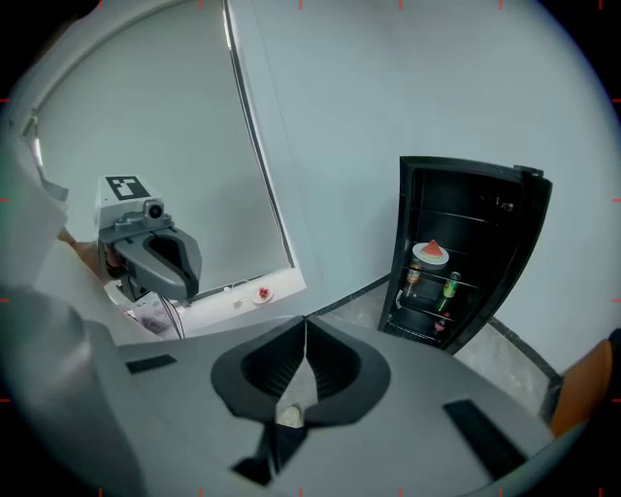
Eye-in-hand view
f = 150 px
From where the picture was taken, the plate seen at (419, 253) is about 20.7 inches away.
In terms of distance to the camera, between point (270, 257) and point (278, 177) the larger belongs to point (270, 257).
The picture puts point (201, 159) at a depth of 23.6 inches.
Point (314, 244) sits 32.4 inches from the camera.
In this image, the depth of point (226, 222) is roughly 31.7 inches.
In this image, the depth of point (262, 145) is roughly 20.9 inches.
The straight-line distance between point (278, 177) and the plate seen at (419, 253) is 27.1 inches.
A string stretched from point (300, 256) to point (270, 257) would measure 11.7 inches.
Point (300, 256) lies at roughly 32.3 inches from the camera.
